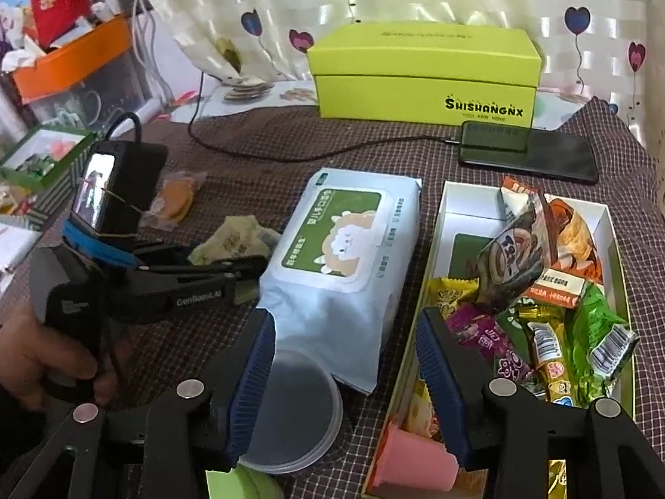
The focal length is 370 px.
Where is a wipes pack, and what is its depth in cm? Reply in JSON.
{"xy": [331, 285], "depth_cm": 21.0}
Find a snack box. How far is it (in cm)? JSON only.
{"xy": [467, 220], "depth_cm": 30.5}
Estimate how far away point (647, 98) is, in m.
0.42
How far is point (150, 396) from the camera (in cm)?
22.9
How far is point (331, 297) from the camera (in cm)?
20.8
